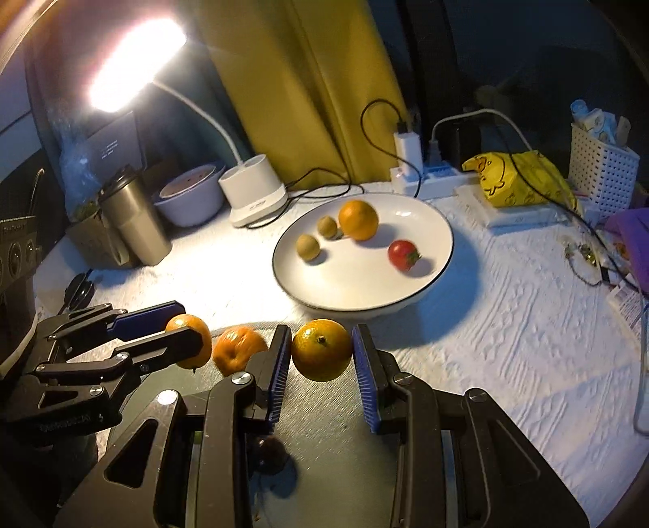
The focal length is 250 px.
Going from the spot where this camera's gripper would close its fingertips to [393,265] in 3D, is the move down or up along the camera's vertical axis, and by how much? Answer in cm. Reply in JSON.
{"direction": "up", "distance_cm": 3.7}

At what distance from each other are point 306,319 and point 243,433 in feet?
0.525

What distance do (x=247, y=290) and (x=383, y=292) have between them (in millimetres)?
147

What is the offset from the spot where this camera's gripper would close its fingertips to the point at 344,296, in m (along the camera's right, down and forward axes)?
(0.019, -0.009, 0.090)

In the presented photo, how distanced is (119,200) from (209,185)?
0.156m

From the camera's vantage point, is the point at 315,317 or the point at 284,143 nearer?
the point at 315,317

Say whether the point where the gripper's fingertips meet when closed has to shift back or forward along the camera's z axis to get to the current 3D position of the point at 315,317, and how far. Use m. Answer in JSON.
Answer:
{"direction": "forward", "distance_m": 0.089}

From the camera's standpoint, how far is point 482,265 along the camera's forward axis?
0.204 metres

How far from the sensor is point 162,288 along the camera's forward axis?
30.6 centimetres

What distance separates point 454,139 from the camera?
0.269 m

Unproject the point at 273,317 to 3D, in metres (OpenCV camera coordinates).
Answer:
(-0.045, 0.048, 0.229)

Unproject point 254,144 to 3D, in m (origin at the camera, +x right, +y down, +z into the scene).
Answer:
(-0.115, -0.209, 0.385)

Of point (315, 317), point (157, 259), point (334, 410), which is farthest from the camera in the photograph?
point (157, 259)

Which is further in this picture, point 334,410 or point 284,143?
point 284,143

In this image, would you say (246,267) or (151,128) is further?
(151,128)

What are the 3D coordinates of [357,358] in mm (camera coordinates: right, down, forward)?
(16, 40, 102)

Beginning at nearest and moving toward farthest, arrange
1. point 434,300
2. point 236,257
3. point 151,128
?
point 434,300
point 236,257
point 151,128

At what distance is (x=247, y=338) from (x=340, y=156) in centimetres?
32.1

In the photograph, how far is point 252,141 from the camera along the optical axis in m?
0.382

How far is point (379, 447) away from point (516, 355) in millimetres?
118

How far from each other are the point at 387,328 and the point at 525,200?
21.7 centimetres

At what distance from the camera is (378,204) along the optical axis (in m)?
0.289

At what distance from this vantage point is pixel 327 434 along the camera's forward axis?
13.6 centimetres

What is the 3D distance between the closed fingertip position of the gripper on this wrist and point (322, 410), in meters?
0.065

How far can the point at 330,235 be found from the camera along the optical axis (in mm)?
281

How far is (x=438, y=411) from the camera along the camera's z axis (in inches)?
2.36

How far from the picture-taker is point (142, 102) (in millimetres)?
348
